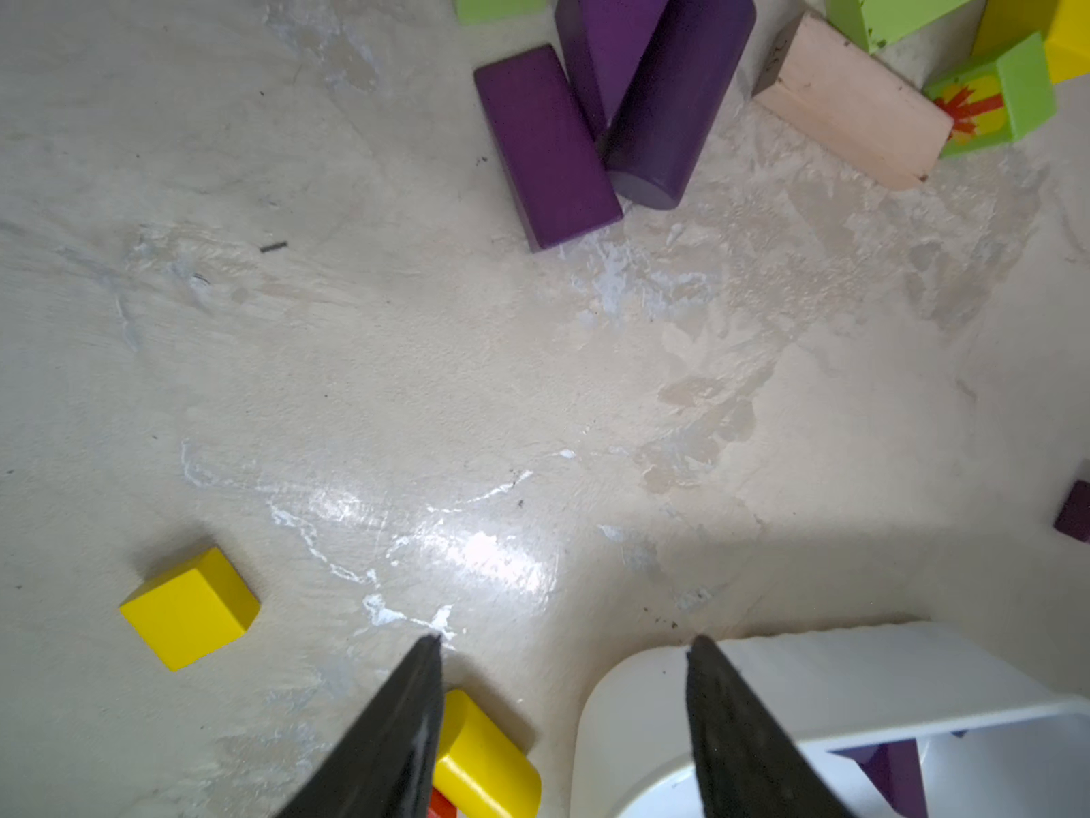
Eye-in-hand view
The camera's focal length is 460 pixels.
Should I advise someone starting from the green cube at (999, 97) to search to the right in the image for the purple bar at (568, 202)? Return JSON.
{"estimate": "no"}
If the green cube at (999, 97) and the purple cylinder at (704, 29) were packed in a box in reverse order from how the photo shows them, which side would the green cube at (999, 97) be on, right or left? Return JSON.
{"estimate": "left"}
If this photo were flipped upside down, would the purple cylinder at (704, 29) appear above the purple bar at (568, 202)? Return JSON.
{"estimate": "no"}
Cutting away the image from the top down, is the purple bar at (568, 202) gone before the purple cylinder at (704, 29)? Return JSON.
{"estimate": "no"}
